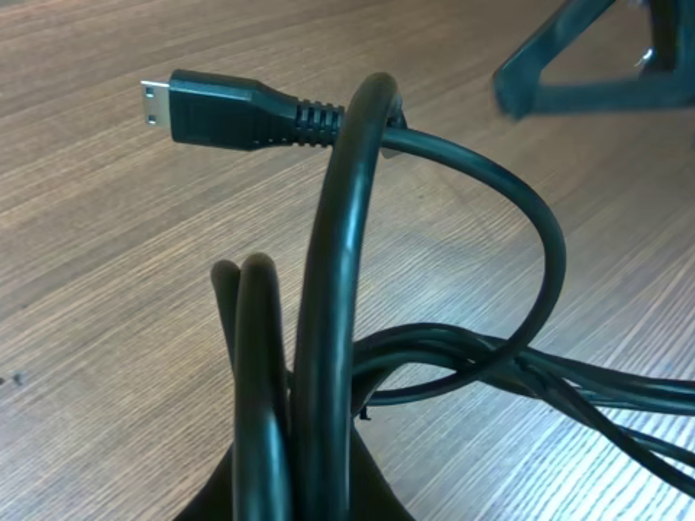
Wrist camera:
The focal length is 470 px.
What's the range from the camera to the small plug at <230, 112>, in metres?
0.103 m.
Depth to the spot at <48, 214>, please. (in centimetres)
Close to 29.0 cm.
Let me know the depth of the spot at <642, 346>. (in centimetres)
Depth: 40.6 cm.
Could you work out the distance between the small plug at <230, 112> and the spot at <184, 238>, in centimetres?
Best guess: 22.9 cm.
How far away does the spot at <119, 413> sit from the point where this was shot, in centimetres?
Depth: 26.0 cm.
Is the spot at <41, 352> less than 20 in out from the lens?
yes
